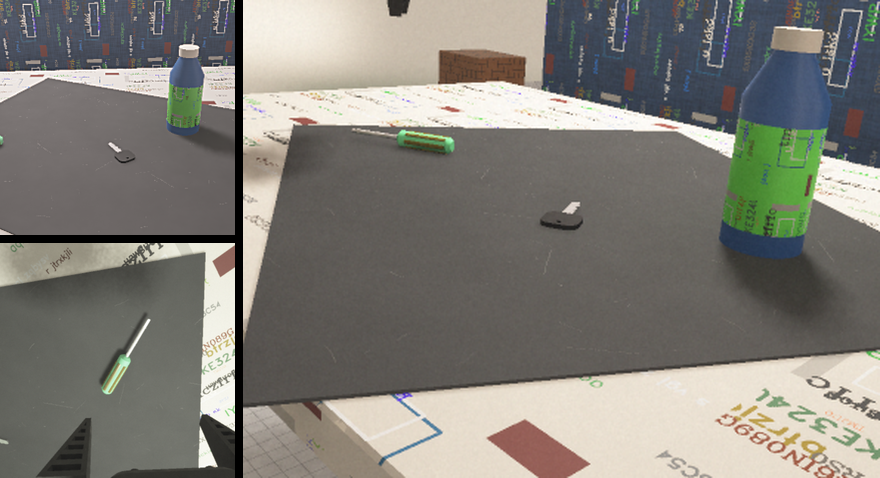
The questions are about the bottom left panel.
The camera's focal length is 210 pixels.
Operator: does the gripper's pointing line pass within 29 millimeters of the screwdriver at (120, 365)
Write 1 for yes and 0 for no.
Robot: 1
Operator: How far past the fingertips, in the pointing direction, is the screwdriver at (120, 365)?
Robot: Measured along the approach axis, the fingertips are short of the screwdriver at (120, 365) by 10.4 centimeters.
